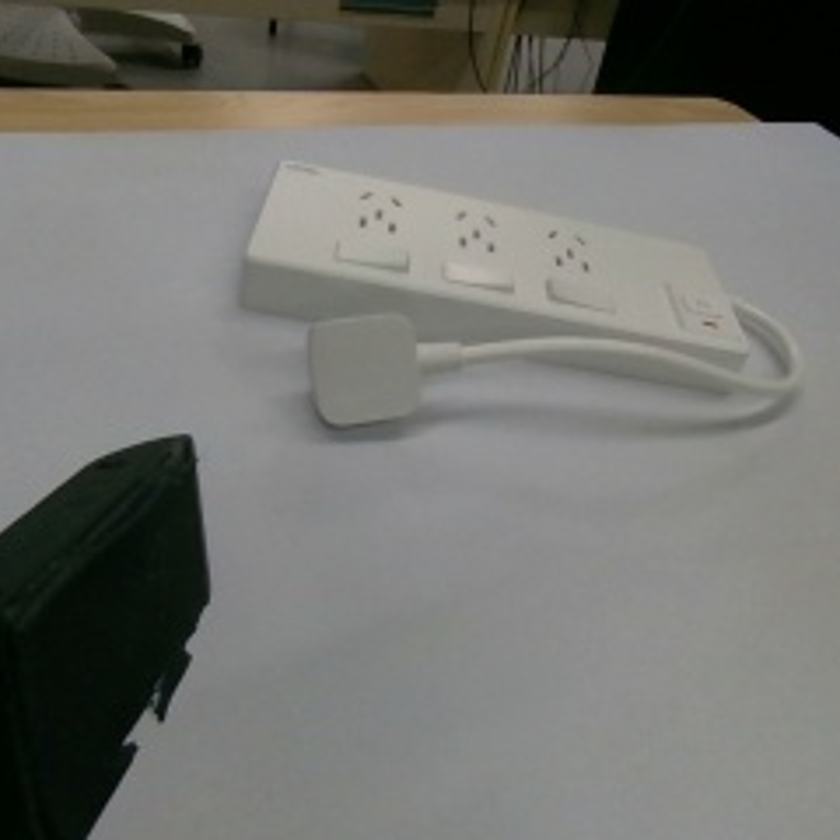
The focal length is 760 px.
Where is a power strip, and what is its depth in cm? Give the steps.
Location: (498, 271)
Endpoints: (254, 232), (739, 323)
Apparent size = √((739 − 254)² + (323 − 232)²) = 493 px
Physical size ≈ 21.0 cm
Distance = focal length × physical size ÷ apparent size = 760 × 21.0 ÷ 493 = 32.4 cm
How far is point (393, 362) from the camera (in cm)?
26.0
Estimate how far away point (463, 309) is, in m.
0.305
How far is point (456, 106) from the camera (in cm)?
56.4
